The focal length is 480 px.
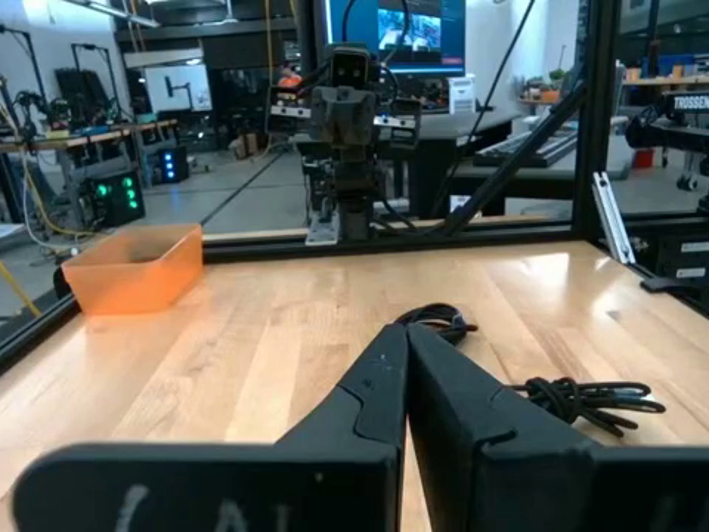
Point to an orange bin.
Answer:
(136,266)

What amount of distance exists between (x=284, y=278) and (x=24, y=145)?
14.298ft

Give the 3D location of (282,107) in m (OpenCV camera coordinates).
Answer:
(-0.085, -0.189, 0.571)

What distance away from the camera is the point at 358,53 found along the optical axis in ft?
1.847

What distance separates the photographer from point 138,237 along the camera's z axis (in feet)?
2.405

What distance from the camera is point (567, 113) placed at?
698 mm

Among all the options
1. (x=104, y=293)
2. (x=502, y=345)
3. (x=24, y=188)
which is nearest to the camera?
(x=502, y=345)

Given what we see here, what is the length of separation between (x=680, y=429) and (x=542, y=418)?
0.355 meters

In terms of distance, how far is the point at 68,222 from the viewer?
437.1 centimetres

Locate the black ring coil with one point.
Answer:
(436, 316)

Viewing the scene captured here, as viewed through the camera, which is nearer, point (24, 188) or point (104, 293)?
point (104, 293)

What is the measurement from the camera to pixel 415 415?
0.302 ft

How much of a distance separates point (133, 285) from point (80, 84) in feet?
17.544

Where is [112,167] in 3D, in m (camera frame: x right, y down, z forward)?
(-2.424, -0.985, 4.802)

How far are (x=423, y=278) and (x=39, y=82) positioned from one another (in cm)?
538.4

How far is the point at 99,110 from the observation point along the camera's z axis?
5023 millimetres

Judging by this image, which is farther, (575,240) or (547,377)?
(575,240)

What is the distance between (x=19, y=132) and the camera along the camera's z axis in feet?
12.997

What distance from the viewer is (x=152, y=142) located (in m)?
5.682
